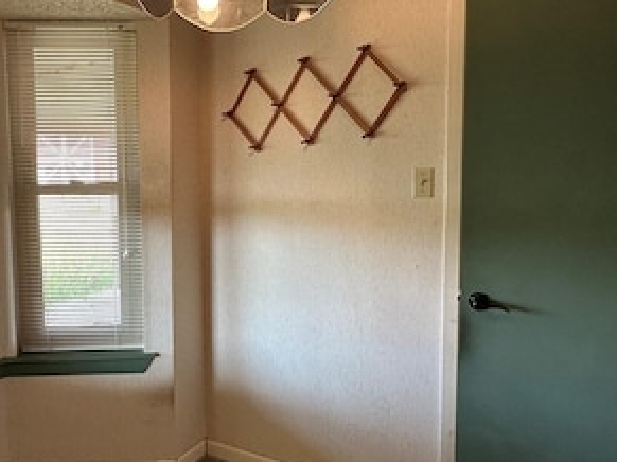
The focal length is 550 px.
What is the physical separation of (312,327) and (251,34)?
4.06 ft

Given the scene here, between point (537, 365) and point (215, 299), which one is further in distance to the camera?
point (215, 299)

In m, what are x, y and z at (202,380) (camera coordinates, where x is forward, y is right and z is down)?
(2.54, -0.52, 0.70)

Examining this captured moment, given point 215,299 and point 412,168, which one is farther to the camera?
point 215,299

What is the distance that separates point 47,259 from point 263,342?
101 centimetres

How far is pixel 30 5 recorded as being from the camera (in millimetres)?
1819

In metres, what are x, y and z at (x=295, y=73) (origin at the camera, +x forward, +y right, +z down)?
(2.21, -0.07, -0.63)

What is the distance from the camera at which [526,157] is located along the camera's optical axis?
197 centimetres

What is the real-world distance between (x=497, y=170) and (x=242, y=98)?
100 centimetres

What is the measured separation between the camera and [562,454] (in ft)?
6.68

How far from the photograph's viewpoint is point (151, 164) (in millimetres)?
2194

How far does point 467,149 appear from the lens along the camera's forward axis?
2.03 meters

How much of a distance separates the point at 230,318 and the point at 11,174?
114 cm

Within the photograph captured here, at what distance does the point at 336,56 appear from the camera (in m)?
2.15

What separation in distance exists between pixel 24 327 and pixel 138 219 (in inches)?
27.3

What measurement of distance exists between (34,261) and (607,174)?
206 cm

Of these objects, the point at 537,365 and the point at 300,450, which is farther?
the point at 300,450

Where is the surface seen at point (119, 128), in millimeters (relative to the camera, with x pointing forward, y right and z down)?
(2178, -803, -435)

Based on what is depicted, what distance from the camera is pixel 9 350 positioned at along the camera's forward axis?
2096mm

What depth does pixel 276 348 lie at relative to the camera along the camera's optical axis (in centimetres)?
240

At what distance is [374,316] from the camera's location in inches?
87.6
